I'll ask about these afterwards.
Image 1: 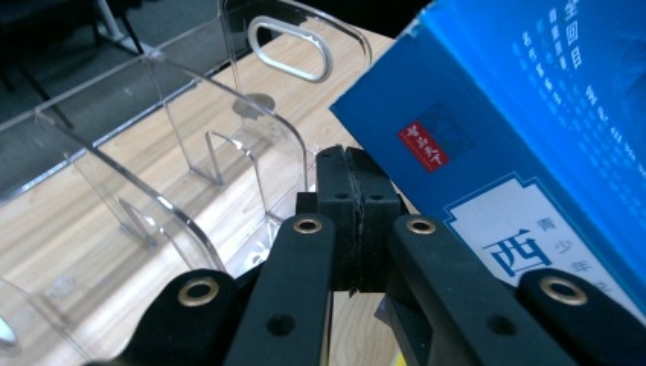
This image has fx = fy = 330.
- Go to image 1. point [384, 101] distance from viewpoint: 8.9 cm.
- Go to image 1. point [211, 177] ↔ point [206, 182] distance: 0.6 cm.
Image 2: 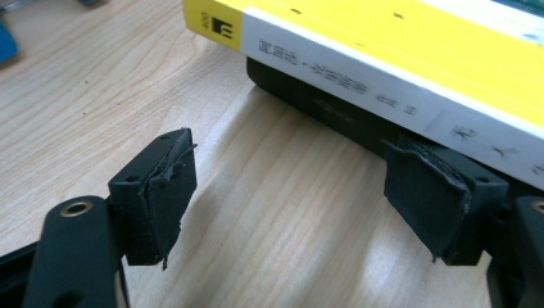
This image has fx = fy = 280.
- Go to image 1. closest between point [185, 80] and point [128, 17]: Point [185, 80].
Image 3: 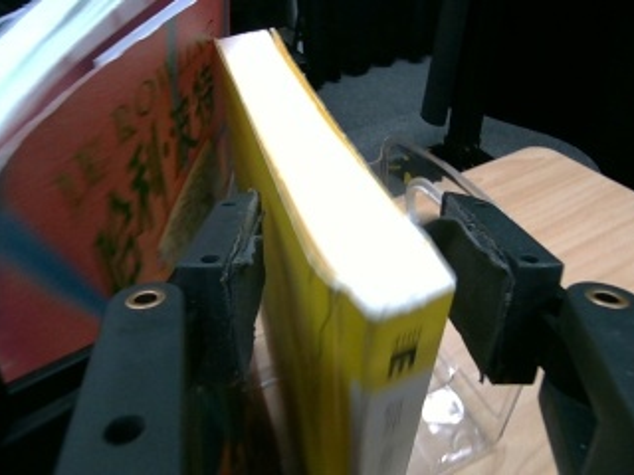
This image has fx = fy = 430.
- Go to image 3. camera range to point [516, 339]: 7.9 cm.
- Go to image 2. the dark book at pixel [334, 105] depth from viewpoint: 11.1 cm.
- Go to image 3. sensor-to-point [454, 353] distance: 30.3 cm.
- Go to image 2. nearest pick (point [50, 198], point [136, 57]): Point [50, 198].
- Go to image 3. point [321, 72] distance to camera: 226.9 cm.
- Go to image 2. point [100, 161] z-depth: 11.1 cm.
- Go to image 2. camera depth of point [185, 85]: 13.3 cm.
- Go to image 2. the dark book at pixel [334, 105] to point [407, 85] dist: 4.3 cm.
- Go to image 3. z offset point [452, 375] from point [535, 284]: 21.7 cm.
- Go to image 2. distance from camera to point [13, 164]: 10.7 cm.
